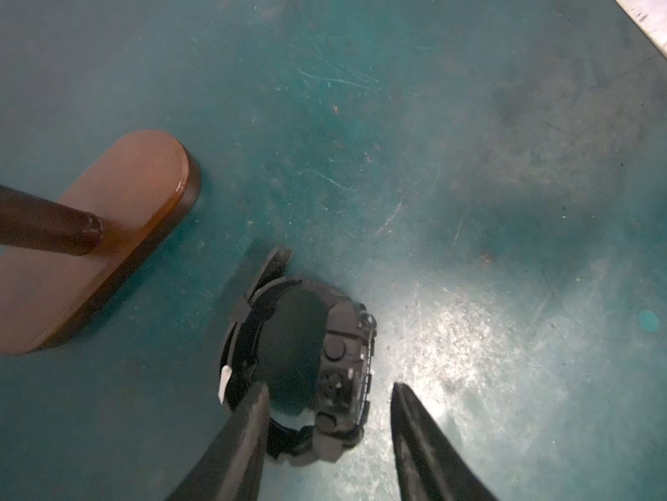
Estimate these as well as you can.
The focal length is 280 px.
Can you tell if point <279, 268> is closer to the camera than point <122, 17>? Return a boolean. True
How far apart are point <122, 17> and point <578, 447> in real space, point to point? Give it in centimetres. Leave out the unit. 39.6
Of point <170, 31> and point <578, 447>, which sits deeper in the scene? point <170, 31>
